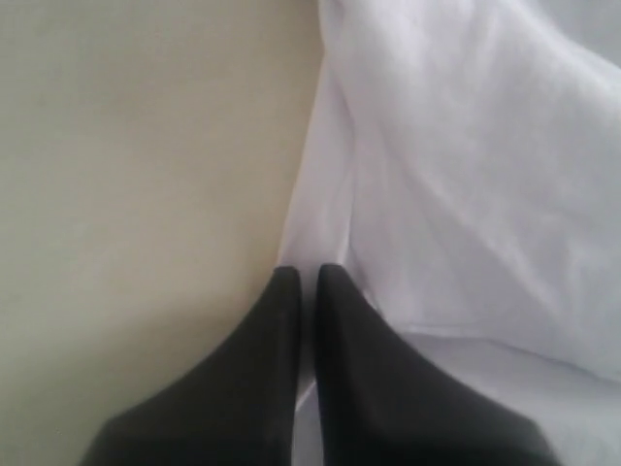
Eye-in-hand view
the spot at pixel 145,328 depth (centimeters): 12.0
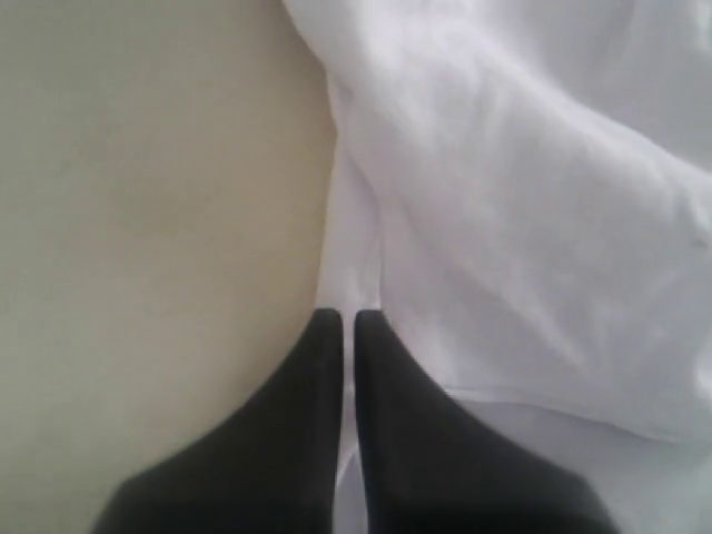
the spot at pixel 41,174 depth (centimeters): 14.1
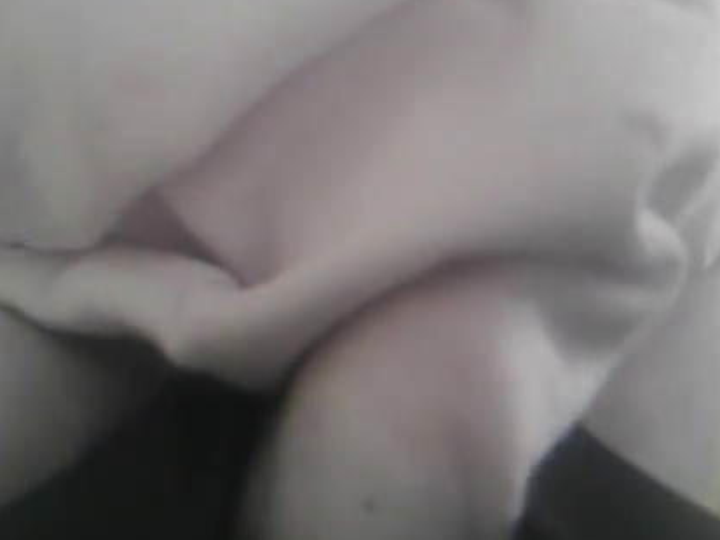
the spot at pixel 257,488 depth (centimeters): 7.1
